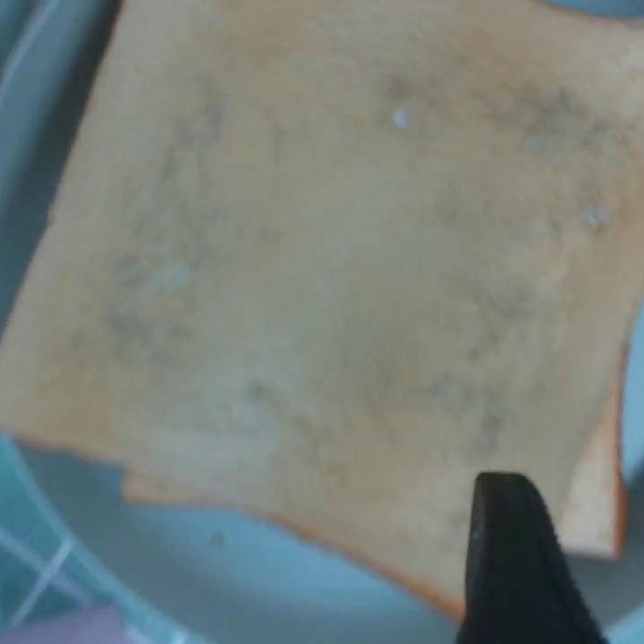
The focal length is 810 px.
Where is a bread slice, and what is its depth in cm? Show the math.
Pixel: (378, 177)
Endpoints: (77, 136), (624, 342)
Apparent size = sqrt((624 - 77)^2 + (342 - 136)^2) = 585 px
Real size ≈ 10.9 cm
Depth = focal length * real size / apparent size = 810 * 10.9 / 585 = 15.1 cm
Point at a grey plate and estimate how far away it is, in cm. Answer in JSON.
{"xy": [219, 575], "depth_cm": 20.4}
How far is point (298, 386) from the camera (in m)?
0.151
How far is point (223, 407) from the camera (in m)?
0.153
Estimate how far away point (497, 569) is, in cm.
9.1
